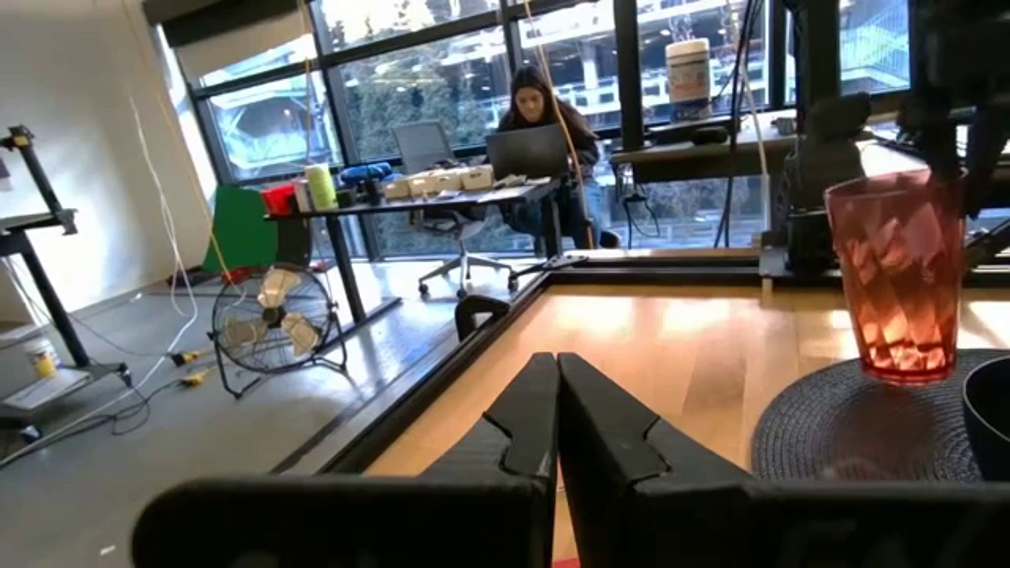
[request] How long is the cup at pixel (895,221) please, in cm? Just the number.
[reply] 17.2
[request] What's the depth to the cup at pixel (895,221), in cm? Just the number.
[reply] 38.0
